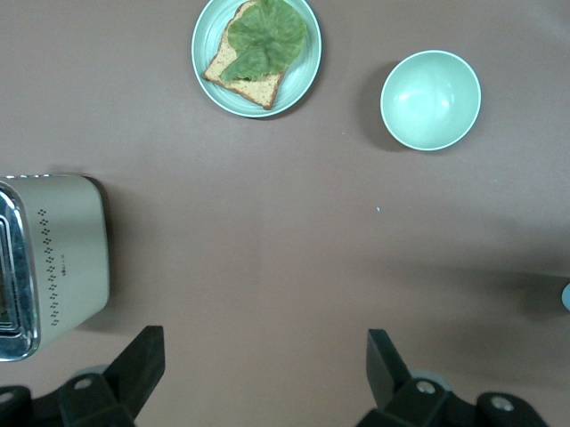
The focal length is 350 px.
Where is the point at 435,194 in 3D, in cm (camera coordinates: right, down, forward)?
(23.3, -3.7, 54.6)

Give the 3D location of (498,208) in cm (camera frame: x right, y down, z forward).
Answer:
(33.1, -1.4, 53.9)

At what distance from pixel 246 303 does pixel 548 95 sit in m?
0.57

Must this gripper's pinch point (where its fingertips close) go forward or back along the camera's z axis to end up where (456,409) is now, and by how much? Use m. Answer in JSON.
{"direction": "back", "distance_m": 0.064}

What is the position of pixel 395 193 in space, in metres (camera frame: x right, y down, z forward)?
(0.173, -0.038, 0.552)

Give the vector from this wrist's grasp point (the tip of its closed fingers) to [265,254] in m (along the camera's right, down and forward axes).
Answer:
(-0.027, 0.002, 0.425)

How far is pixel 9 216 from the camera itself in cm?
43.0

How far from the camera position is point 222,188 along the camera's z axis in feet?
1.90

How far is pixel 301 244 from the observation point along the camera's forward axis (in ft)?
1.90

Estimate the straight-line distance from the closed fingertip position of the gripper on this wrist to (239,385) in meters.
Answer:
0.54

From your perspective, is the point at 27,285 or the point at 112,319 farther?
the point at 112,319

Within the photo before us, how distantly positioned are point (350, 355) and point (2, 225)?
551mm

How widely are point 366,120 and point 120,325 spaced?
568mm

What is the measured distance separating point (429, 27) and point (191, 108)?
388mm

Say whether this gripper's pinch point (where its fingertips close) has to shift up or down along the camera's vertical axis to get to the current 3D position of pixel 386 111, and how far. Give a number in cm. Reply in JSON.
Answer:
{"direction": "up", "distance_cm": 21.6}

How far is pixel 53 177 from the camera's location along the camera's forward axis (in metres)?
0.52

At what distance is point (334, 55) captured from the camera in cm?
52.9

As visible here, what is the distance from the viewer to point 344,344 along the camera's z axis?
600 mm

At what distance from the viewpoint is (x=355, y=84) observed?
0.53 meters

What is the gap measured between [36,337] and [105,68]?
0.42 meters

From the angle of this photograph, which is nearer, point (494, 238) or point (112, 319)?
point (494, 238)

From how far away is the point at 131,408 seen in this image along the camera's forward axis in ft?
0.39

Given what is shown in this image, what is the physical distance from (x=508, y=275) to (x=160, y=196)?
590 mm

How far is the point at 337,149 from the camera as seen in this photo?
0.55 meters

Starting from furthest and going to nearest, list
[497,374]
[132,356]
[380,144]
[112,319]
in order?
1. [112,319]
2. [497,374]
3. [380,144]
4. [132,356]

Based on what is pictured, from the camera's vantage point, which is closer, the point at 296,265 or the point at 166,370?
the point at 296,265

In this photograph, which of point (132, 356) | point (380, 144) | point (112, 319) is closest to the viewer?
point (132, 356)
